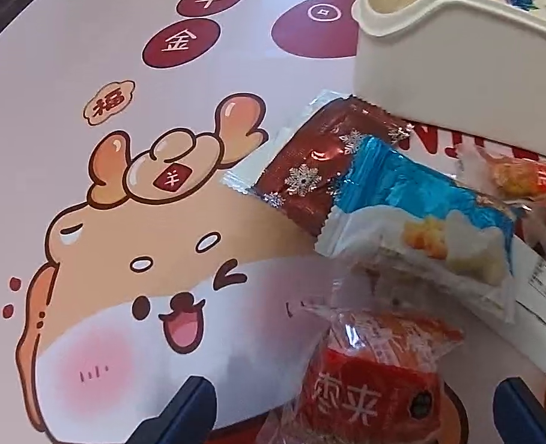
> distance the point at [90, 238] and the point at [445, 15]
a: 412 millimeters b: 183 millimeters c: 121 millimeters d: 274 millimeters
b
> Could you tell me how far apart the point at [71, 128] and the point at [156, 343] really are?
a: 151 millimeters b: 243 millimeters c: 629 millimeters d: 391 millimeters
a
> What depth does the camera see the point at [522, 426] at?
a: 69 millimeters b: 100 millimeters
a
